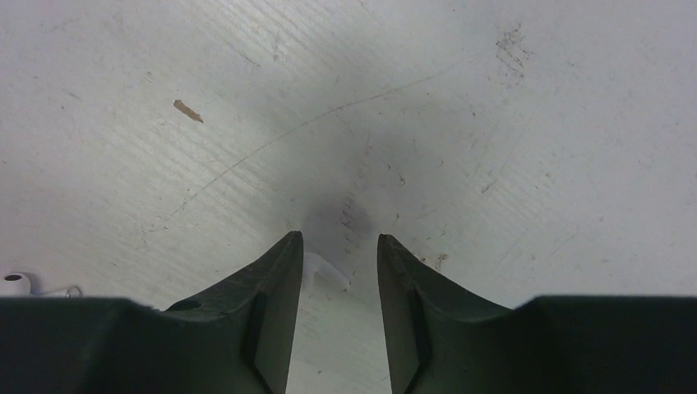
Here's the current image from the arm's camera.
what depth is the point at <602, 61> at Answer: roughly 143 mm
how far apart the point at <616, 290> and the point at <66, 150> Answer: roughly 260 mm
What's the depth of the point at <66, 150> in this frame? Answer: roughly 141 mm
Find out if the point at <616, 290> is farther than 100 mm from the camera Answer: yes
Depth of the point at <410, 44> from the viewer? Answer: roughly 137 mm
